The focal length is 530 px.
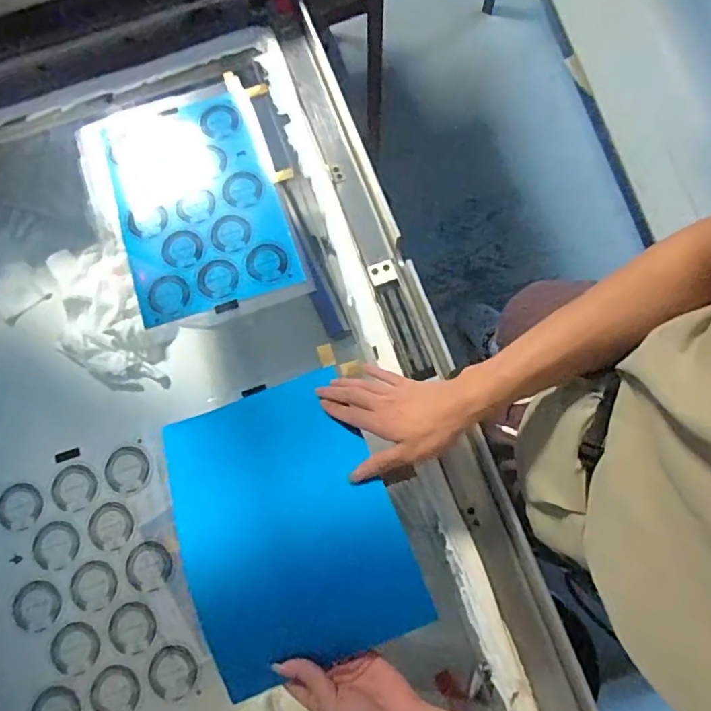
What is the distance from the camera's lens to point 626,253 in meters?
1.531

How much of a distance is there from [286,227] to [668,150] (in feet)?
4.722

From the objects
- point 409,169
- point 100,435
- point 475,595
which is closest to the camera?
point 475,595

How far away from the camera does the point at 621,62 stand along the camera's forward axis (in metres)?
1.595

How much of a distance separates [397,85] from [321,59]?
1.004 metres

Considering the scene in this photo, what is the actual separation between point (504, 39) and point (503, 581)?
5.802ft

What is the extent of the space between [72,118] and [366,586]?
2.385ft

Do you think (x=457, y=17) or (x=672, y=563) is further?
(x=457, y=17)

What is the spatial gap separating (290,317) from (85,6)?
0.514 m

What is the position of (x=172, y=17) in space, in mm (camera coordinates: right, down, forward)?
(-268, -496, 783)

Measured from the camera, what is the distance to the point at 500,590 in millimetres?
586

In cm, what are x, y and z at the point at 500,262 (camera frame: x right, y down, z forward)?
(43.2, -27.7, 158.7)

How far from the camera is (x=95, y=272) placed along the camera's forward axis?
0.854 meters

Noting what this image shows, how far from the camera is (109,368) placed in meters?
0.819

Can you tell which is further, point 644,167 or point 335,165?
point 644,167

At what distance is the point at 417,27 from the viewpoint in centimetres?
167.9

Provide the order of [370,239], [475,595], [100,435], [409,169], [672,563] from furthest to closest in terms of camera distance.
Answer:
[409,169], [100,435], [370,239], [475,595], [672,563]

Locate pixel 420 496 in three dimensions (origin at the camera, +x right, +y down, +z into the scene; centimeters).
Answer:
(7.4, 15.9, 60.4)

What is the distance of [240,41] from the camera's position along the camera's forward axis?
0.755m

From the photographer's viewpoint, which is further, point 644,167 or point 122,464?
point 644,167

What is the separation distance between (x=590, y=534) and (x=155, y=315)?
54.0cm

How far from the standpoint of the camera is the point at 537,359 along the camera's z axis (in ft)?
1.497

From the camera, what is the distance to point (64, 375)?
83.5cm
